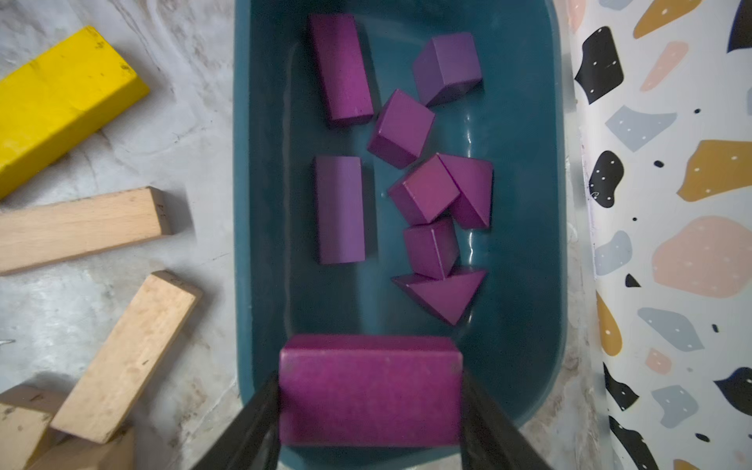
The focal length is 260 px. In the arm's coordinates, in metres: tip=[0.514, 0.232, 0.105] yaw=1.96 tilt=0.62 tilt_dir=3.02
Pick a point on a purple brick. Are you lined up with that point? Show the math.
Purple brick: at (369, 390)
Spot straight below the gripper: (372, 383)
Gap right in the picture ~ -0.004 m
Gap up in the picture ~ 0.003 m
Picture right, in the arm's axes = (cos(yaw), sin(yaw)) = (cos(1.96), sin(1.96)) = (-0.379, 0.925)
Picture up, in the arm's axes = (-sin(yaw), cos(yaw)) = (-0.925, -0.379)
Move = gap right * picture right + gap up * picture up = -0.004 * (-0.379, 0.925) + 0.003 * (-0.925, -0.379) = (-0.001, -0.005) m
New position = tip + move = (0.514, 0.232) + (-0.001, -0.005) = (0.513, 0.227) m
Distance to move = sqrt((-0.001)**2 + (-0.005)**2) = 0.005 m
Lined up (within 0.02 m)? 0.005 < 0.02, so yes
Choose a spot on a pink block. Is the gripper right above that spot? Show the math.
Pink block: at (424, 191)
Spot straight below the gripper: (372, 383)
Gap right in the picture ~ 0.048 m
Gap up in the picture ~ 0.078 m
Picture right, in the arm's axes = (cos(yaw), sin(yaw)) = (cos(1.96), sin(1.96)) = (-0.379, 0.925)
Picture up, in the arm's axes = (-sin(yaw), cos(yaw)) = (-0.925, -0.379)
Move = gap right * picture right + gap up * picture up = 0.048 * (-0.379, 0.925) + 0.078 * (-0.925, -0.379) = (-0.090, 0.015) m
New position = tip + move = (0.514, 0.232) + (-0.090, 0.015) = (0.424, 0.247) m
Distance to move = sqrt((-0.090)**2 + 0.015**2) = 0.091 m
Lined up (within 0.02 m)? 0.091 >= 0.02, so no
